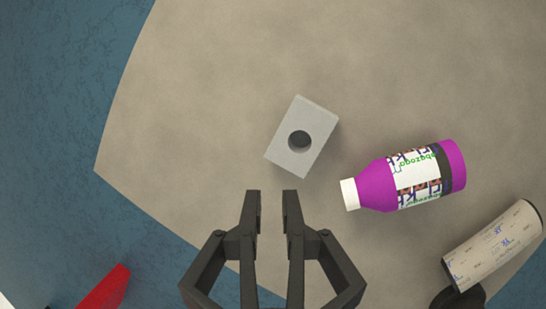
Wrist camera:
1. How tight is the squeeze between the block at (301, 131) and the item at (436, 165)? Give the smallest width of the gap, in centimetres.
3
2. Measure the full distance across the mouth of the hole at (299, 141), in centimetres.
2
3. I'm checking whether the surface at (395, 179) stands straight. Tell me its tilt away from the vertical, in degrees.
59
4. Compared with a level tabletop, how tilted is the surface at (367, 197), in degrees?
30
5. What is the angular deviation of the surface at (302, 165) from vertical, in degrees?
90
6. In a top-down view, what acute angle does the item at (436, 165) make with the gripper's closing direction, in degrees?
18
